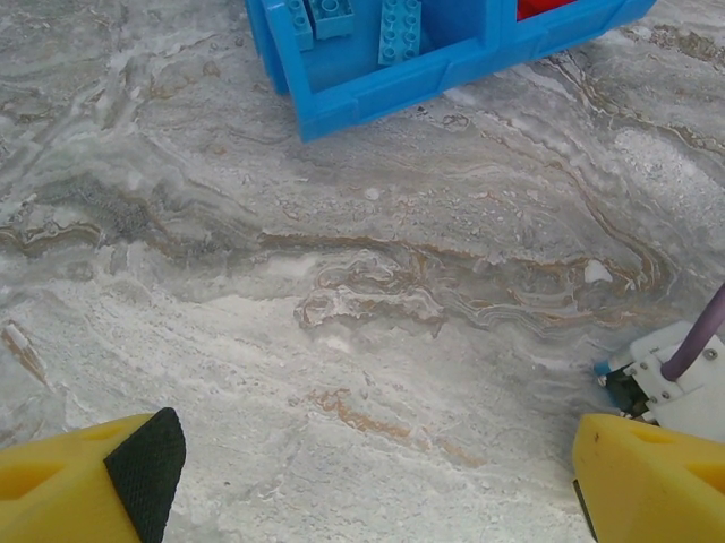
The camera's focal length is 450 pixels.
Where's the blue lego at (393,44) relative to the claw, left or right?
Looks like right.

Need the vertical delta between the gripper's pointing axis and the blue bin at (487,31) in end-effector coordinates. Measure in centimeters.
Should be 9.1 centimetres up.

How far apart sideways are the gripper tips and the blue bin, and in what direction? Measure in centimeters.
It comes to 7.7 centimetres right.

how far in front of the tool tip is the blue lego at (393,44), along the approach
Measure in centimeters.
32.1 centimetres ahead.

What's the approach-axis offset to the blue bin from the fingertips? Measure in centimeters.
Approximately 27.3 centimetres.

